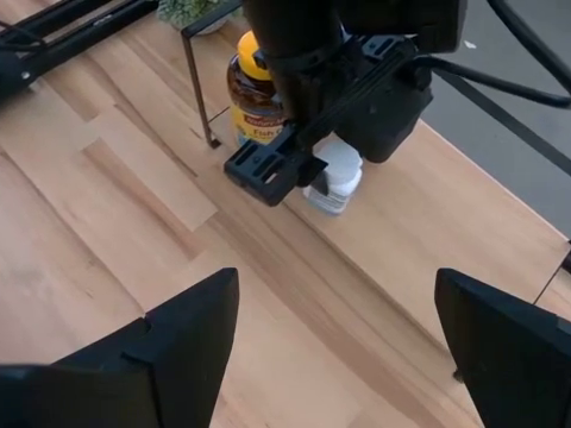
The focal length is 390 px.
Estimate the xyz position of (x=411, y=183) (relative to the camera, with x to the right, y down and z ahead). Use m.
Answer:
(0.147, -0.035, 0.444)

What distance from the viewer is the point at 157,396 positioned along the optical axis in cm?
6.1

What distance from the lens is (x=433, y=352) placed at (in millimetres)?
419

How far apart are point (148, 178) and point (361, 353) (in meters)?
0.323

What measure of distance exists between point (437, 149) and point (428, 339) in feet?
0.739

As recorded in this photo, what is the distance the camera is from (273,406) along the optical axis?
0.391 meters

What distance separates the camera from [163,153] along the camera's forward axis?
19.46 inches

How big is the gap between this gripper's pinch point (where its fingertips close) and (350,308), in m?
0.340

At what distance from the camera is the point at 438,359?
416 mm

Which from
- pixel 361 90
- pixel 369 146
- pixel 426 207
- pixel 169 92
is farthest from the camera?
pixel 169 92

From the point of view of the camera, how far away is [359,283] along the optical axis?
443 millimetres

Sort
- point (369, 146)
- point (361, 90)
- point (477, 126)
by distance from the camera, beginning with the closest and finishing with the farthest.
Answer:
1. point (361, 90)
2. point (369, 146)
3. point (477, 126)

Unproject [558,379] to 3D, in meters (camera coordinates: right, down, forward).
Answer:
(0.045, 0.027, 0.061)

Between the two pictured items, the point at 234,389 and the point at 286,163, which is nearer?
the point at 286,163

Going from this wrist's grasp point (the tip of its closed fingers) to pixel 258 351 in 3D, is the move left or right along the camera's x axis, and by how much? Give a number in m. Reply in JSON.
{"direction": "left", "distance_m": 0.044}

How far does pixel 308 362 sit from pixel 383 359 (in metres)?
0.082

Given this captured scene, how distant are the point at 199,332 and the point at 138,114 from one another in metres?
0.495

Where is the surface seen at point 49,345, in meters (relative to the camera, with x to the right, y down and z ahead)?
(-0.241, 0.135, 0.405)

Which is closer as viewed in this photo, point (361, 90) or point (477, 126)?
point (361, 90)

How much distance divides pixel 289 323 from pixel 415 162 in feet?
0.785

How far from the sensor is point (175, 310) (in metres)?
0.078

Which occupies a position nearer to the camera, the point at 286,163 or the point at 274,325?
the point at 286,163

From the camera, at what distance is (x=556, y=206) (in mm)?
1474

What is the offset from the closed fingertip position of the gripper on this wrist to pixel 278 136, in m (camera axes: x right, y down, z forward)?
(-0.021, -0.078, 0.185)

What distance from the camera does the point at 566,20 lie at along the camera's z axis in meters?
1.855

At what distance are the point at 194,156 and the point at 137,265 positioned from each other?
15.1 cm

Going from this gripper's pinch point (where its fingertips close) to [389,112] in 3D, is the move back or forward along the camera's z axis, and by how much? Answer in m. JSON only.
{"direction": "forward", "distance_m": 0.145}
